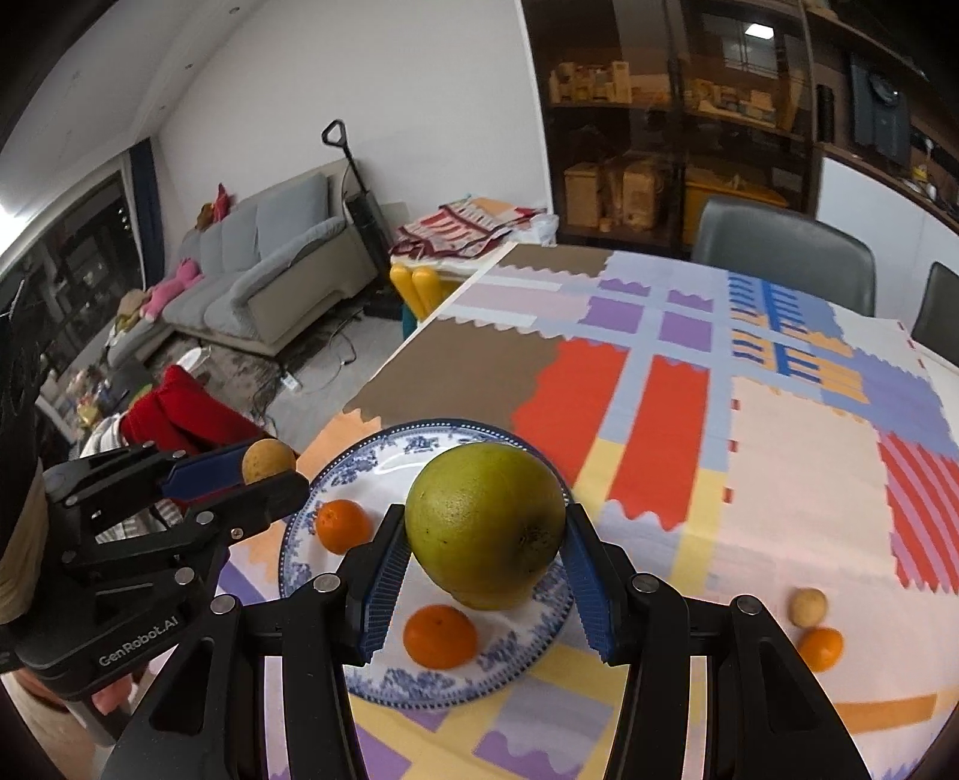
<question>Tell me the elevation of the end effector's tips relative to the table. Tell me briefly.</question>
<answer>To bring its tips level with the table, the hand must descend 11.4 centimeters.</answer>
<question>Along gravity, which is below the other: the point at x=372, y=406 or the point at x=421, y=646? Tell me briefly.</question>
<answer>The one that's lower is the point at x=372, y=406.</answer>
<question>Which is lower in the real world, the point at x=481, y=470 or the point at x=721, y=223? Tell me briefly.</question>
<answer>Of the point at x=481, y=470 and the point at x=721, y=223, the point at x=721, y=223 is lower.</answer>
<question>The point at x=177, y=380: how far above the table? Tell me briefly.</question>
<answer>Relative to the table, the height of the point at x=177, y=380 is 6.7 centimeters.</answer>
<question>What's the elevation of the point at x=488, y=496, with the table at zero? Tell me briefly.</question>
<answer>Relative to the table, the height of the point at x=488, y=496 is 15.1 centimeters.</answer>
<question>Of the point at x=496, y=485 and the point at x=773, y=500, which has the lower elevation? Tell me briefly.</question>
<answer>Of the point at x=496, y=485 and the point at x=773, y=500, the point at x=773, y=500 is lower.</answer>
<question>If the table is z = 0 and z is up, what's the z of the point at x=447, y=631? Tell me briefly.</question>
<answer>Relative to the table, the height of the point at x=447, y=631 is 3.4 centimeters.</answer>
